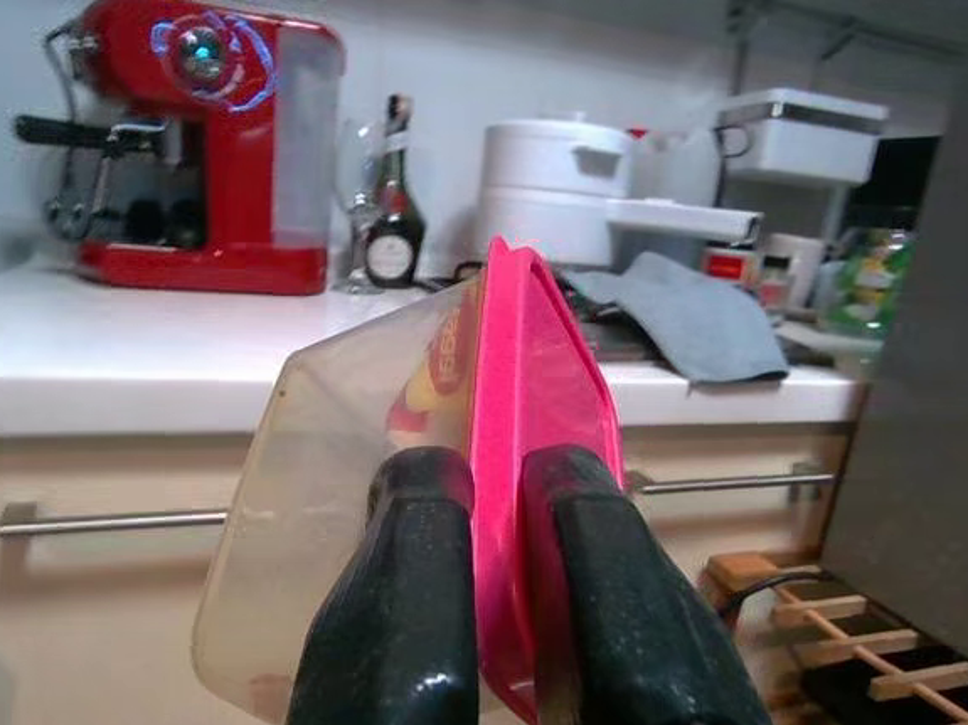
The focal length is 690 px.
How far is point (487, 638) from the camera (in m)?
0.087
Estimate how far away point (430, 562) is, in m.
0.069
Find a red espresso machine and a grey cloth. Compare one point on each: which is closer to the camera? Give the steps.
Red espresso machine: pixel (226, 91), depth ≈ 65.1 cm
Grey cloth: pixel (712, 332), depth ≈ 58.4 cm
Depths: 58.4 < 65.1
Answer: grey cloth
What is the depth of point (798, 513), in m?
0.627
